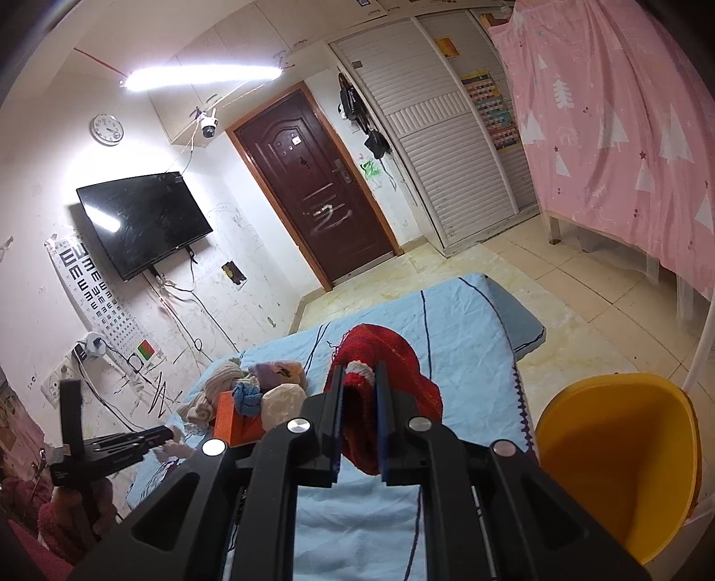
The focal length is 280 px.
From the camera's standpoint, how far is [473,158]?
5.827ft

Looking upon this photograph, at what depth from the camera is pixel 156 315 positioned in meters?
1.053

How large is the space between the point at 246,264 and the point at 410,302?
2.062 metres

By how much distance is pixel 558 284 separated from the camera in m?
1.215

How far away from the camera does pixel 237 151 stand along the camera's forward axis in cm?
216.7

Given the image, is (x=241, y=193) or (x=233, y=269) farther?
(x=241, y=193)

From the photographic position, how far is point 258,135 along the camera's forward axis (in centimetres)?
215.5

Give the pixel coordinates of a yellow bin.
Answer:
(626, 469)

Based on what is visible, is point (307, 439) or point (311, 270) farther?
point (311, 270)

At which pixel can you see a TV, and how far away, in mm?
(143, 224), 1055 mm

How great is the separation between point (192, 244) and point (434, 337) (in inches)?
69.65

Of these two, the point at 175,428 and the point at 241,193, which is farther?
the point at 241,193

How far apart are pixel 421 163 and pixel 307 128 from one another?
119.2cm

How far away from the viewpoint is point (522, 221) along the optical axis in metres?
1.970

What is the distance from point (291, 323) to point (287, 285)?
49.4cm

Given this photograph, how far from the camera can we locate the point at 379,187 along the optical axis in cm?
243.3

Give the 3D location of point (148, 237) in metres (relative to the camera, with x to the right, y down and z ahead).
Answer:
(-1.089, -0.348, 1.071)

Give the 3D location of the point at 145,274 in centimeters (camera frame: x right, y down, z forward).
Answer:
(-107.2, -15.5, 106.3)

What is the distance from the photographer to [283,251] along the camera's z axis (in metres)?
2.684
